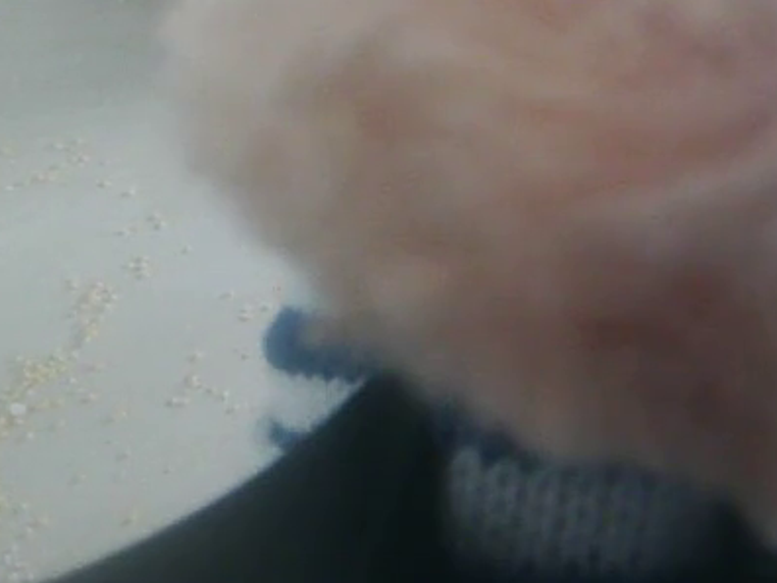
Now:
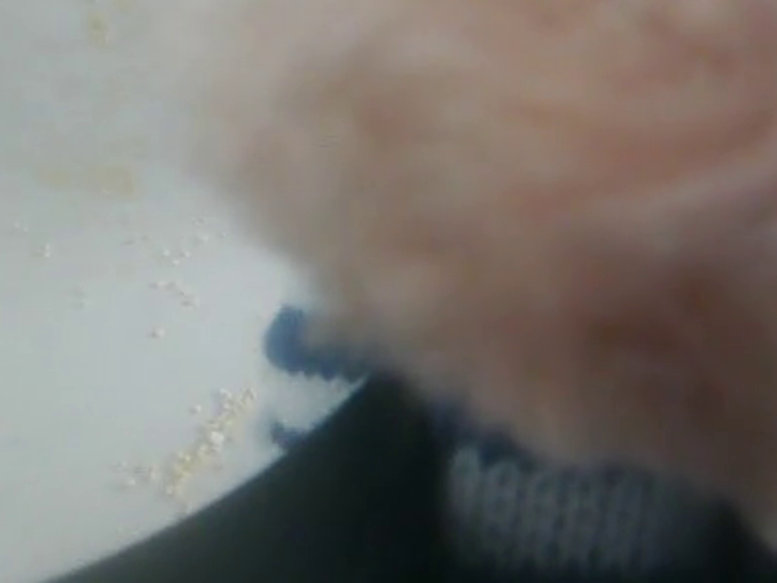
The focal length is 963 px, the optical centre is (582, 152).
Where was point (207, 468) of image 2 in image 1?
[7, 443]
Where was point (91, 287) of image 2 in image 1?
out of view
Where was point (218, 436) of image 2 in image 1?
[19, 408]
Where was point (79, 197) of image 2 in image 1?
out of view
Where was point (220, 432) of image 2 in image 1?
[21, 404]
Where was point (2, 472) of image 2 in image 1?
out of view
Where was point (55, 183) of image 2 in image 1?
out of view
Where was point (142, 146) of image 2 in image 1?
out of view
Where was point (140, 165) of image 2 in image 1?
out of view
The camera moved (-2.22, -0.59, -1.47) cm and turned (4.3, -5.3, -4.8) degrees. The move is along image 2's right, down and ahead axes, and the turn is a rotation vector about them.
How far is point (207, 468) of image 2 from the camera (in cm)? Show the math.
Same point in image 1: (7, 443)
Lens distortion: small
Corrected for the turn = (7, 443) rotated by (-4.3, 5.3, 4.8) degrees = (86, 462)
Disparity in x = 86 - 207 = -121 px
Pixels from centre = 86 - 582 = -496 px
Depth = (focal length * move right - pixels from centre * move ahead) / disparity = (963 * (-2.22) - (-496) * (-1.47)) / (-121) = (-2137.86 - 729.12) / (-121) = -2866.98 / (-121) = 23.7 cm
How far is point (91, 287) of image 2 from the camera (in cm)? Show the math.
Same point in image 1: out of view, so can't triangulate
Depth by eye ~ 24.4 cm
